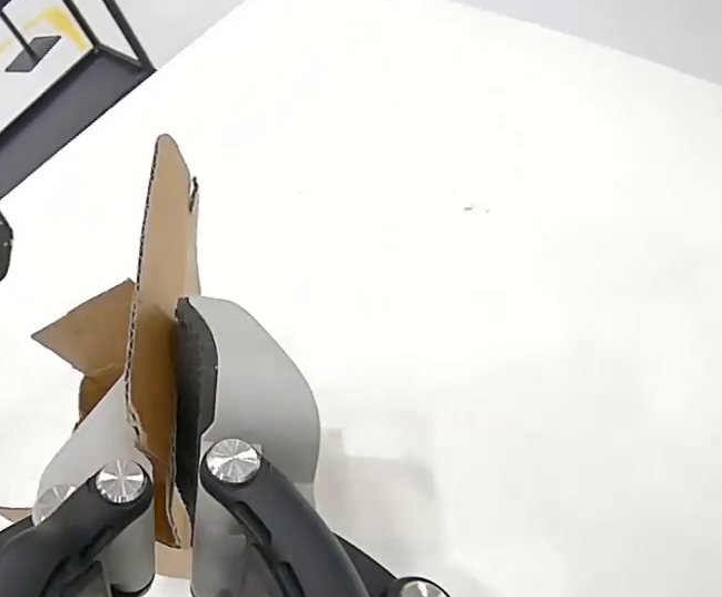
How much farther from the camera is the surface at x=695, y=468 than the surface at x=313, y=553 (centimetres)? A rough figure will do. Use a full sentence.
The depth of the surface at x=695, y=468 exceeds that of the surface at x=313, y=553 by 16 centimetres.
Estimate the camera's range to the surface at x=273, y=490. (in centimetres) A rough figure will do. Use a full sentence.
Relative to the camera, the surface at x=273, y=490 sits at a depth of 8 centimetres.
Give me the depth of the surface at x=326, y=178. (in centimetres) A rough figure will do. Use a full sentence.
The depth of the surface at x=326, y=178 is 38 centimetres.
